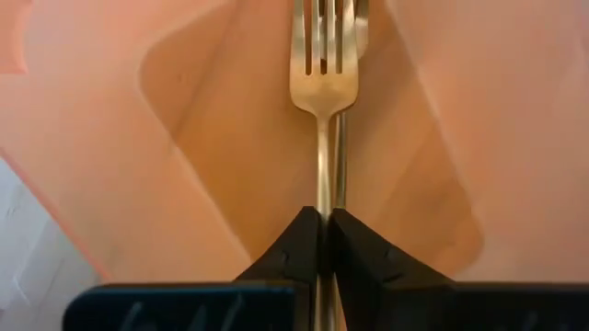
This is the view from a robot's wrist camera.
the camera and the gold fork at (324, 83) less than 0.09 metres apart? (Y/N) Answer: N.
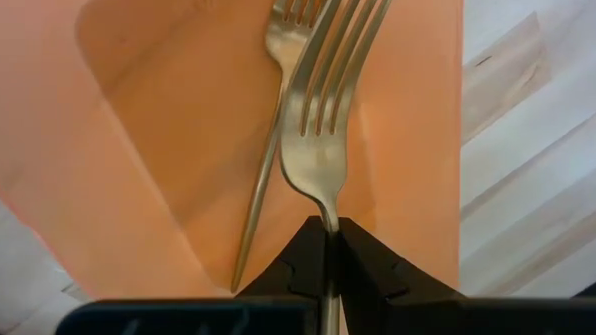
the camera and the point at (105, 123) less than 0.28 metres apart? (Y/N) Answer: Y.
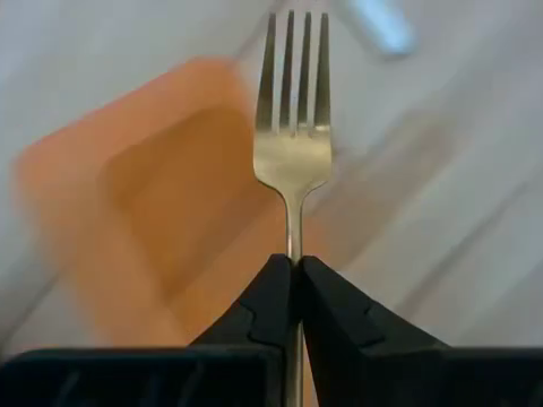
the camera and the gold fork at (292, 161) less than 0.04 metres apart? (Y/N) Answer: N.
